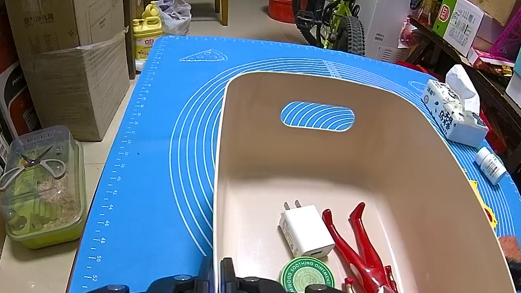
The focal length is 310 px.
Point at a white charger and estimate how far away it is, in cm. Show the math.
Pixel: (305, 228)
Opposite edges: (285, 239), (322, 221)
Size in pixels = sqrt((322 - 285)^2 + (239 - 221)^2) = 41 px
Physical size ≈ 3.8 cm
Depth = focal length * physical size / size in pixels = 310 * 3.8 / 41 = 28.7 cm
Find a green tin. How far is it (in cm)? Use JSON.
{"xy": [305, 277], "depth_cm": 24.1}
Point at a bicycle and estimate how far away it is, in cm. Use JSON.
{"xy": [334, 11], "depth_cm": 93.6}
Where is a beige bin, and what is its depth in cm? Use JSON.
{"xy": [443, 185], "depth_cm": 22.1}
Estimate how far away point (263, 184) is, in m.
0.329
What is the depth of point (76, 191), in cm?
73.5
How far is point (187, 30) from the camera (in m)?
1.688
